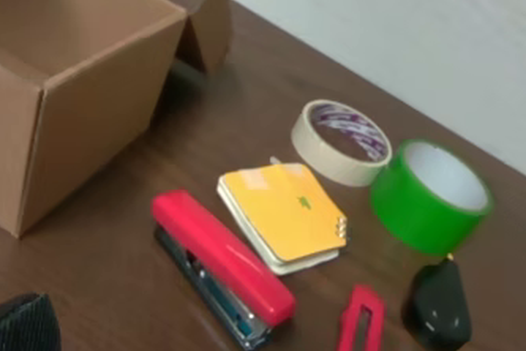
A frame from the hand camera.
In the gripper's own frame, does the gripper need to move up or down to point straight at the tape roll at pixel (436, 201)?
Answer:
Down
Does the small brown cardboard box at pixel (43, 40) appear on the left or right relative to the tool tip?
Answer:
Left
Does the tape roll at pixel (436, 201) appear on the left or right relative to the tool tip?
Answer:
Right
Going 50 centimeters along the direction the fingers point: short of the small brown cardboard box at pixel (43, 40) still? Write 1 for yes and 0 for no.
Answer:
0
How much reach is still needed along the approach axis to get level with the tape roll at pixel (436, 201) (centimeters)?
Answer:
25.9 centimeters
